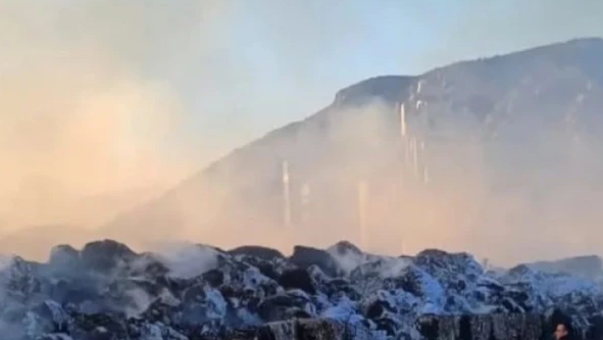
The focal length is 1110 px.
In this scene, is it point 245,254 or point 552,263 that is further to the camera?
point 552,263

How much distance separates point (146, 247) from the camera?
26084mm

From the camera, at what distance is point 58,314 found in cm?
1930

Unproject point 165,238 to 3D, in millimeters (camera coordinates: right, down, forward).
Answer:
(-3730, 1879, 30764)

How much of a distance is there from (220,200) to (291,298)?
17654 millimetres

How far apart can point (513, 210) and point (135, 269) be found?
23.5 metres

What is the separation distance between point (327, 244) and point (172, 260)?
481 inches

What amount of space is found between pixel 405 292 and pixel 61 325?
8124 millimetres

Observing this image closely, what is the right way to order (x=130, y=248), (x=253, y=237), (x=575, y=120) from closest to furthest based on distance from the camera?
(x=130, y=248) < (x=253, y=237) < (x=575, y=120)

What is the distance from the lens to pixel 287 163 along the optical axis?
43.3 meters

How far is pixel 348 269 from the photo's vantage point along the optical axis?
88.0 ft

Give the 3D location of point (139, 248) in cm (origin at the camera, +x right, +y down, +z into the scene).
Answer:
(-381, 185, 2631)

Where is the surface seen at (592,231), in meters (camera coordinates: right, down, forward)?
(11.76, 2.48, 44.68)

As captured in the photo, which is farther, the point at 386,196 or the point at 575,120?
the point at 575,120

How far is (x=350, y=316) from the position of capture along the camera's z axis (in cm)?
2183

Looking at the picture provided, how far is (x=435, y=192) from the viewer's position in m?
43.4

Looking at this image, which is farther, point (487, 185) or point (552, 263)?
point (487, 185)

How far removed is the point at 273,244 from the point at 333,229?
7.84 ft

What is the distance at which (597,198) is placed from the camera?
1851 inches

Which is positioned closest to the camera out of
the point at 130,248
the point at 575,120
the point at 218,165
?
the point at 130,248

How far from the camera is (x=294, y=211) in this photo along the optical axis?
3916 centimetres

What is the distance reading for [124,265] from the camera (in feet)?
77.0

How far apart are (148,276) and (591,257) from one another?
19.7 metres
